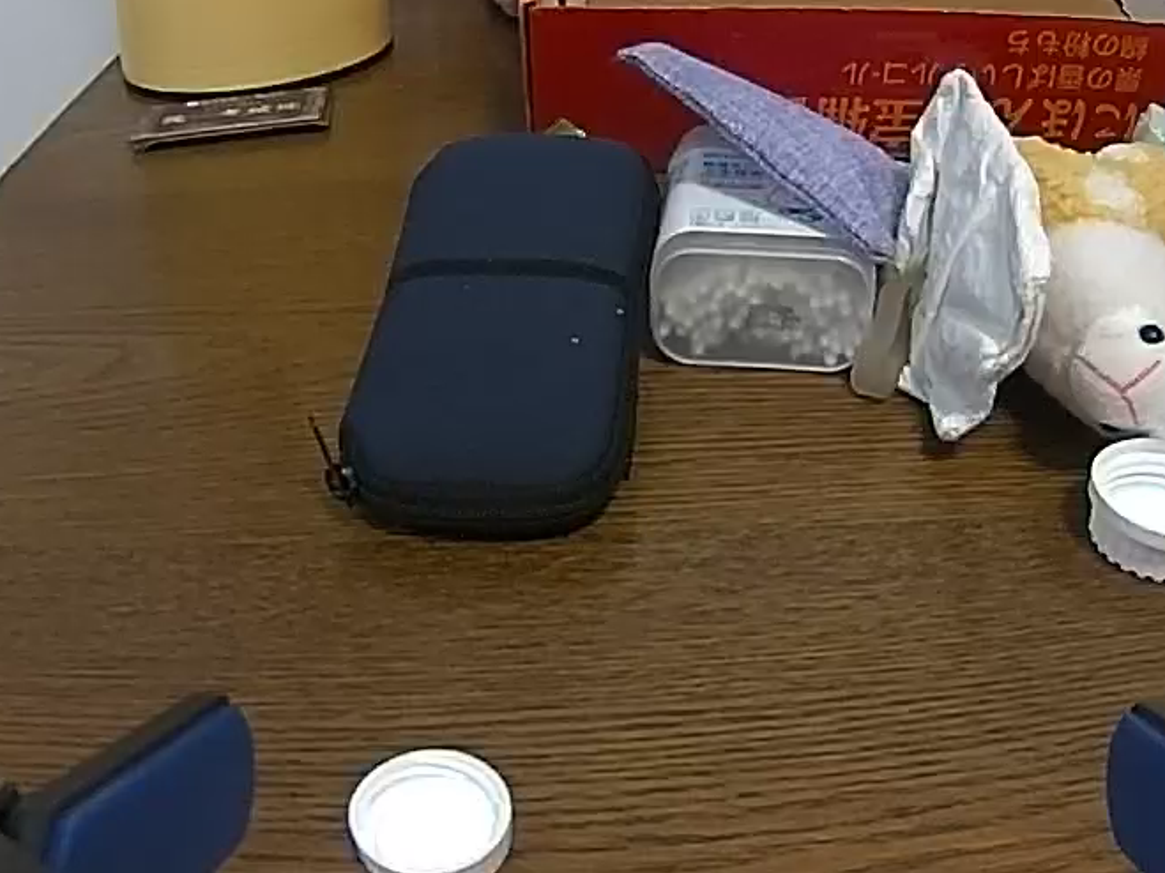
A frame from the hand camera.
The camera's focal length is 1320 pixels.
[request] Ranked by vertical place in the image, with rank 1 nearest the top edge, which of the small white cap at pixel (432, 819) or the navy fabric pouch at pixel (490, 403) has the lower-numbered rank?
[reply] the navy fabric pouch
[request] If the small white cap at pixel (432, 819) were set centered on the navy fabric pouch, would some of the navy fabric pouch still show around it when seen from above?
[reply] yes
[request] The left gripper takes the small white cap at pixel (432, 819) and the right gripper takes the navy fabric pouch, both held across their width. Which gripper is closed further, left arm or right arm?
[reply] left arm
